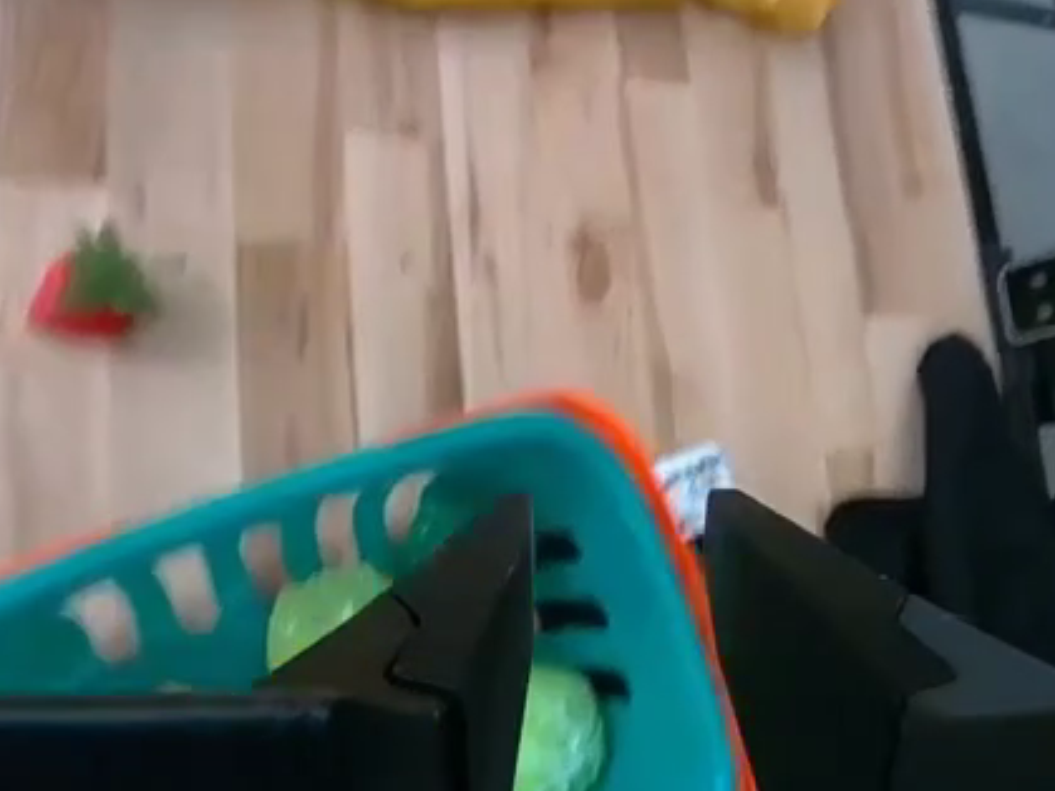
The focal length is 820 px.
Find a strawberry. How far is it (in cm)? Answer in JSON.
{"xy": [91, 298], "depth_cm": 26.9}
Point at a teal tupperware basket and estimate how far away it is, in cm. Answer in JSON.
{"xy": [137, 618], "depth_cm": 27.8}
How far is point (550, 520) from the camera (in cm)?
31.0
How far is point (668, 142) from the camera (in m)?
0.41
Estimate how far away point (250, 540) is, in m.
0.30
